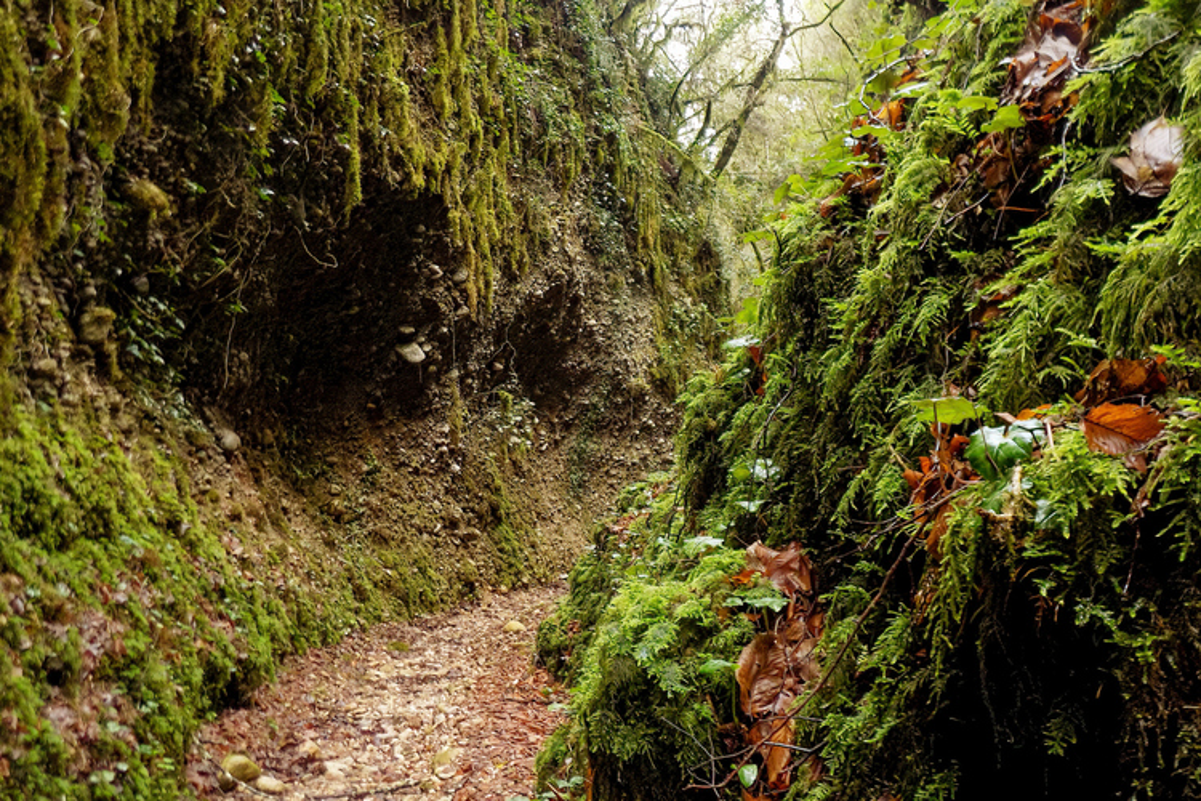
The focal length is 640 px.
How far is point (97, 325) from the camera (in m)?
3.473
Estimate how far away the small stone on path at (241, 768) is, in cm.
283.4
